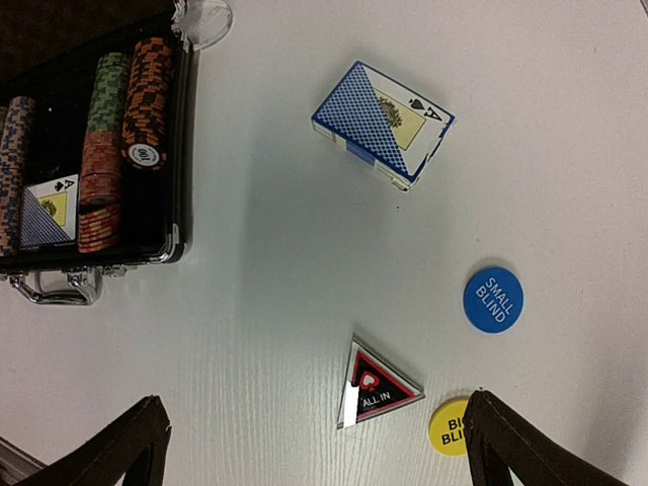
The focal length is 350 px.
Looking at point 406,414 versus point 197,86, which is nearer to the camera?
point 406,414

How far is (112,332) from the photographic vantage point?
10.60 inches

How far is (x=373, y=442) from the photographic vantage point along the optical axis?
0.784 ft

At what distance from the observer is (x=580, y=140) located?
9.62 inches

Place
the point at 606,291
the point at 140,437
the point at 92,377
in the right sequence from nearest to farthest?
the point at 140,437 < the point at 606,291 < the point at 92,377

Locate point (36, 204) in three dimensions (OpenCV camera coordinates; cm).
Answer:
(-27.1, -3.9, 26.2)

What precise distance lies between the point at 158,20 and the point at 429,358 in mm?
370

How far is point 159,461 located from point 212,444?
7.89 inches

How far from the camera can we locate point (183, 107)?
0.849ft

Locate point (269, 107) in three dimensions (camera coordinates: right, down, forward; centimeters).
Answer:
(-3.9, -11.4, 27.4)

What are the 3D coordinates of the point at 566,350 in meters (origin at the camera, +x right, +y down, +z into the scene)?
(0.208, 0.089, 0.229)

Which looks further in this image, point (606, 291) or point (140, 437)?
point (606, 291)

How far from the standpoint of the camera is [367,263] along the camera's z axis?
25.4 centimetres

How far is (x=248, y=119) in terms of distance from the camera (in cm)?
27.5

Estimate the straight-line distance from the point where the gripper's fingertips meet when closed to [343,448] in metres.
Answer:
0.184

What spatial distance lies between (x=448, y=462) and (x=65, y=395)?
367 millimetres

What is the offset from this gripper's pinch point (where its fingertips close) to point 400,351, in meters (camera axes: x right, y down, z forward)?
(0.063, 0.028, 0.151)

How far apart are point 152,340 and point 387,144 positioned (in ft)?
0.804

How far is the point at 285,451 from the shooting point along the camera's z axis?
0.245 meters

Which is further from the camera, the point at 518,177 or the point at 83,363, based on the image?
the point at 83,363

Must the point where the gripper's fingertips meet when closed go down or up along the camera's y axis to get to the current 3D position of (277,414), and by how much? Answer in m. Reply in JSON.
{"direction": "down", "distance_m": 0.081}

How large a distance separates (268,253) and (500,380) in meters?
0.209

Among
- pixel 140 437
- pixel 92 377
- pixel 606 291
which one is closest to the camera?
pixel 140 437

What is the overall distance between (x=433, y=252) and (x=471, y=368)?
0.095 meters

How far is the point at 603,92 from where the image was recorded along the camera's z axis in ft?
0.805

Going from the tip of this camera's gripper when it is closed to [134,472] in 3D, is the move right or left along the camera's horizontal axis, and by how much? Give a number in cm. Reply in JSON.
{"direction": "left", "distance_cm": 5.2}

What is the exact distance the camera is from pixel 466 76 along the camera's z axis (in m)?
0.261
